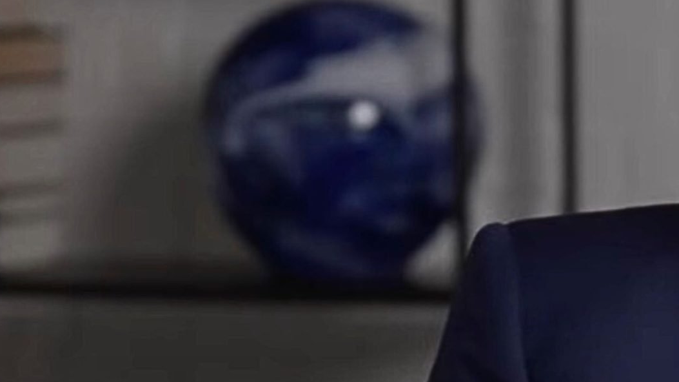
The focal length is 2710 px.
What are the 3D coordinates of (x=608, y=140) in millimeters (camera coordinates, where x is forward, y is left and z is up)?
(2821, -281, 53)

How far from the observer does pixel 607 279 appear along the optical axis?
1743 mm

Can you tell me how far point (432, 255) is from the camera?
2893 mm

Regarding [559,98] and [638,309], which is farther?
[559,98]

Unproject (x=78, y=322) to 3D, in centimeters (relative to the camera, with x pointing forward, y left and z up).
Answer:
(306, 29, -15)

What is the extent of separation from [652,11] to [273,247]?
0.47 m

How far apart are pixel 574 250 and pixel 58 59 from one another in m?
1.24

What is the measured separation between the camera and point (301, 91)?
8.74ft

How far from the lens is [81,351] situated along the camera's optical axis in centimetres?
306

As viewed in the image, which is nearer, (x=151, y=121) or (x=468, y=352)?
(x=468, y=352)

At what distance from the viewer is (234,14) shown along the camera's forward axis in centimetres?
295

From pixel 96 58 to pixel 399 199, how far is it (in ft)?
1.64

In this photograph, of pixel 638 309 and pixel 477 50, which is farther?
pixel 477 50

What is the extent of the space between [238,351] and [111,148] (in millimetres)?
264

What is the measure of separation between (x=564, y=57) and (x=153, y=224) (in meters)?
0.53

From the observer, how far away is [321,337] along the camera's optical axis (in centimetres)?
297

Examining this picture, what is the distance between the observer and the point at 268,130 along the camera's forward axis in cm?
268

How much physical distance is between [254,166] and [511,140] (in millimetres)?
315

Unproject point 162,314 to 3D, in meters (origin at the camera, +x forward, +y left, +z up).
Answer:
(3.03, 0.20, -0.14)

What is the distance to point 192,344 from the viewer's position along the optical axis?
9.90 feet

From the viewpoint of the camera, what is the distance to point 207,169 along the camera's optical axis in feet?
9.75
